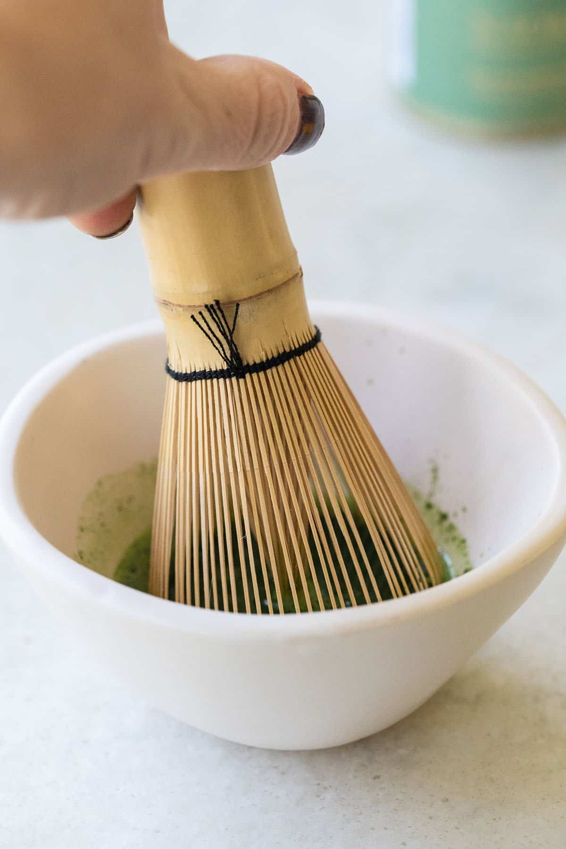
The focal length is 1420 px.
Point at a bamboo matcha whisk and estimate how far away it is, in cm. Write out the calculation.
Location: (262, 424)
Opposite edges: (191, 176), (316, 607)
Size in the image = sqrt((316 - 191)^2 + (607 - 176)^2) = 449 px
Real size ≈ 8.5 cm
Depth = focal length * real size / size in the image = 1420 * 8.5 / 449 = 26.9 cm
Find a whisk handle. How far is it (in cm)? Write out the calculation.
Location: (215, 236)
Opposite edges: (142, 231), (291, 243)
Size in the image = sqrt((291 - 142)^2 + (243 - 231)^2) = 149 px
Real size ≈ 2.7 cm
Depth = focal length * real size / size in the image = 1420 * 2.7 / 149 = 25.7 cm
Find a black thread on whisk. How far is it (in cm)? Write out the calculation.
Location: (230, 348)
Opposite edges: (167, 360), (315, 346)
Size in the image = sqrt((315 - 167)^2 + (360 - 346)^2) = 149 px
Real size ≈ 2.7 cm
Depth = focal length * real size / size in the image = 1420 * 2.7 / 149 = 25.7 cm
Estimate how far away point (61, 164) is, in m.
0.20
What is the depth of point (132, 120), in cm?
21.2
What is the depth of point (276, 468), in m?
0.27
